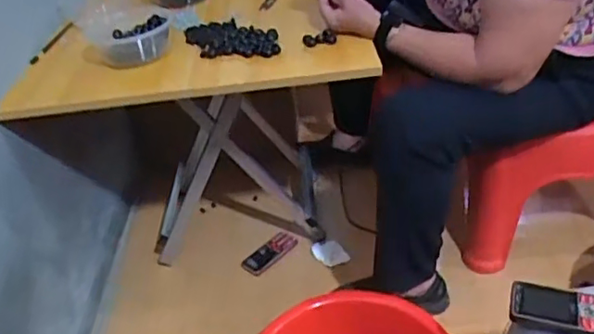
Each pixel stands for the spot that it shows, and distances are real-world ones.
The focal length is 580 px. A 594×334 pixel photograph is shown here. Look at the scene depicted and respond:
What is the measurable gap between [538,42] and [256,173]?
25.47 inches

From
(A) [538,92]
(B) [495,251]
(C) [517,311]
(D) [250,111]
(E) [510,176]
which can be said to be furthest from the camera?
(D) [250,111]

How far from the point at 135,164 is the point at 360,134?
0.735 metres

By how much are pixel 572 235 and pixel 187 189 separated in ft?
2.942

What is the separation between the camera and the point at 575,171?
1.066 m

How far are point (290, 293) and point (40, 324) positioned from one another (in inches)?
18.51

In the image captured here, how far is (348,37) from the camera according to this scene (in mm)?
955

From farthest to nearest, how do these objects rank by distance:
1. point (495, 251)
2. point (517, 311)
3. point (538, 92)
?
point (495, 251) > point (538, 92) > point (517, 311)

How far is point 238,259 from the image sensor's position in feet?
4.264

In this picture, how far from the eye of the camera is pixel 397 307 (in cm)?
99.7

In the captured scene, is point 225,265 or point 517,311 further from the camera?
point 225,265

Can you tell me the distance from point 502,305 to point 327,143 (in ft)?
2.110

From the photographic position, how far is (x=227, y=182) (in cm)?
145.4

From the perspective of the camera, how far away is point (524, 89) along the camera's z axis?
0.874 meters

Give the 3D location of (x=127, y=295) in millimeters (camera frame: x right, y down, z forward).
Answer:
(-358, 270, 1230)

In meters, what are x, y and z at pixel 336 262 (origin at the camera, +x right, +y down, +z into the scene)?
(0.085, 0.202, 1.234)

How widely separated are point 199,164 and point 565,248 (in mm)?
833

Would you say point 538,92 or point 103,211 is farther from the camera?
point 103,211

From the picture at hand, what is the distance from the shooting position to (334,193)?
1.512 metres

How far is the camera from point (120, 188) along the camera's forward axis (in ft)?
5.994

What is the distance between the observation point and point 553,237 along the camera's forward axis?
1.250m

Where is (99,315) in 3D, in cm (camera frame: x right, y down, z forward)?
(-40.2, 30.3, 119.1)

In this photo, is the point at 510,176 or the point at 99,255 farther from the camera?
the point at 99,255
